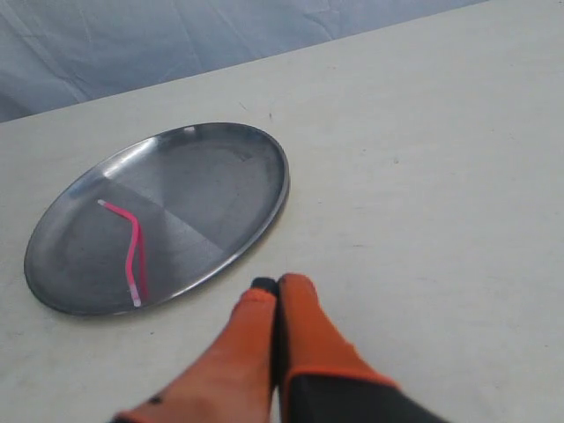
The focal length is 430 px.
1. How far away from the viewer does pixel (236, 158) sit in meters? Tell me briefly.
Maybe 0.451 meters.
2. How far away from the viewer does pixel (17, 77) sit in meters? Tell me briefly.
Maybe 0.833 meters.
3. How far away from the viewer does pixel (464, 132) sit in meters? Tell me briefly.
Maybe 0.390 meters.
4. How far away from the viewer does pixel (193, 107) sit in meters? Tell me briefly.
Maybe 0.585 meters.
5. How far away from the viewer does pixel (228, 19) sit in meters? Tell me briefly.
Maybe 0.721 meters.
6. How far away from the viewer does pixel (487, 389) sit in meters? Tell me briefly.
Maybe 0.228 meters.
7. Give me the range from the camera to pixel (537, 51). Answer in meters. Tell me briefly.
About 0.458 meters from the camera.
